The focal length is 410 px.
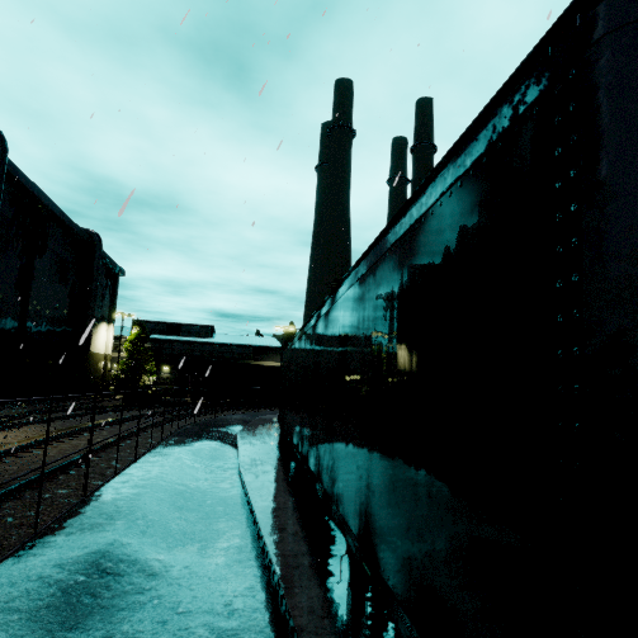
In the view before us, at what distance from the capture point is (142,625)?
4.59 metres

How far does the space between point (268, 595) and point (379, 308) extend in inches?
175

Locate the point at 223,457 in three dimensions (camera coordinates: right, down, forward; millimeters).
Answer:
(-3531, 5227, 15151)

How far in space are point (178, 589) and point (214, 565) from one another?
827 millimetres

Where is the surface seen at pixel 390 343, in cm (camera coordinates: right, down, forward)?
(56, 19, 309)

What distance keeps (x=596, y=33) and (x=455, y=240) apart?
99 centimetres

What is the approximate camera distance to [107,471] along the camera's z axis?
10.5 metres

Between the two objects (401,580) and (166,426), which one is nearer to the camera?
(401,580)

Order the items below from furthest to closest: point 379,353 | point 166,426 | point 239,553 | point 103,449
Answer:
point 166,426 > point 103,449 > point 239,553 > point 379,353

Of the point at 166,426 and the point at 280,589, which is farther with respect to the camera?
the point at 166,426

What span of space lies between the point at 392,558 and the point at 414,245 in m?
2.13

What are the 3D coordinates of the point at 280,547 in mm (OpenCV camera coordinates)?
(-547, 3371, 5811)

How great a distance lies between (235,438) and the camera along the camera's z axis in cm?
1990

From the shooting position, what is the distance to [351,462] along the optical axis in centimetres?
393

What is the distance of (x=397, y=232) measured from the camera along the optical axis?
3106 millimetres

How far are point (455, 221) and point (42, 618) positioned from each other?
19.7ft

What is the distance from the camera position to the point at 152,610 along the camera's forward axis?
4905 millimetres

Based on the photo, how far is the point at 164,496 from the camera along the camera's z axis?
902 centimetres

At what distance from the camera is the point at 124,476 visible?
10391mm

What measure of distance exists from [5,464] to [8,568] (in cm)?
652

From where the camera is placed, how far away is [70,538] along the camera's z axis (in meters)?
6.29

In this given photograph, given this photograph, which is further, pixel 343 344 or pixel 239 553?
pixel 239 553

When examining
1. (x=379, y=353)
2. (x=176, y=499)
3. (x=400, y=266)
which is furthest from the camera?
(x=176, y=499)
